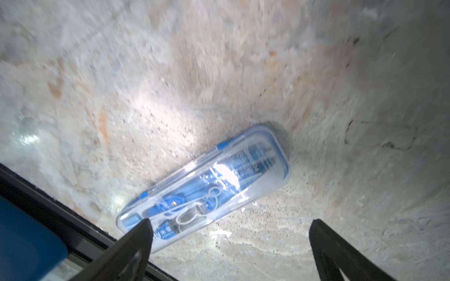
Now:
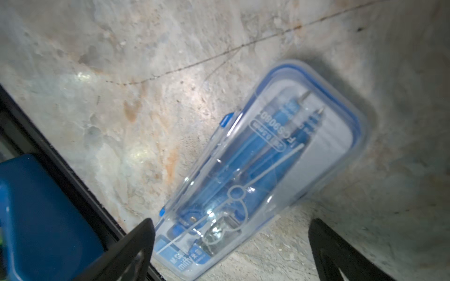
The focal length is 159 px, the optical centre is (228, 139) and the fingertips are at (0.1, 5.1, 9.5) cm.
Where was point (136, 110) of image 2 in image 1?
[60, 86]
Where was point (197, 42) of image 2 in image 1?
[90, 16]
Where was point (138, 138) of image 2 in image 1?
[69, 111]
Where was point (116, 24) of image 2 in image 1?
[23, 18]
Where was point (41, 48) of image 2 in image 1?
out of view
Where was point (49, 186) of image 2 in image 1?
out of view
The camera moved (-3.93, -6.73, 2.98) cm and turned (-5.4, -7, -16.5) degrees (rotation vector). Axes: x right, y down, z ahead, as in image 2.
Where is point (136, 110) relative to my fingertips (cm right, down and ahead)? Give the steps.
In image 1: (60, 86)
Lens distortion: small
With the camera's turn undone = (60, 86) rotated by (5.4, 7, 16.5) degrees = (112, 35)
Parallax in y = 35 - 110 = -75 px
Pixels from centre = 35 - 139 = -104 px
Depth = (focal length * move down - pixels from centre * move ahead) / parallax = (159 * (-6.73) - (-104) * 2.98) / (-75) = (-1070.07 - (-309.92)) / (-75) = -760.15 / (-75) = 10.1 cm
Right of the camera ≈ -5.9 cm
Down from the camera ≈ -1.7 cm
Offset = (right, down, depth) - fingertips = (-5.9, -1.7, 10.1) - (0.1, 5.1, 9.5) = (-6.0, -6.8, 0.6) cm
Between the fingers? no
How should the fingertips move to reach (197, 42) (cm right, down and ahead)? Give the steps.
In image 1: (90, 16)
Lens distortion: small
With the camera's turn undone = (90, 16) rotated by (5.4, 7, 16.5) degrees = (152, -31)
Parallax in y = -31 - 42 = -73 px
Pixels from centre = -31 - 139 = -170 px
Depth = (focal length * move down - pixels from centre * move ahead) / parallax = (159 * (-6.73) - (-170) * 2.98) / (-73) = (-1070.07 - (-506.6)) / (-73) = -563.47 / (-73) = 7.7 cm
Right of the camera ≈ -1.5 cm
Down from the camera ≈ -4.4 cm
Offset = (right, down, depth) - fingertips = (-1.5, -4.4, 7.7) - (0.1, 5.1, 9.5) = (-1.6, -9.5, -1.8) cm
Between the fingers? no
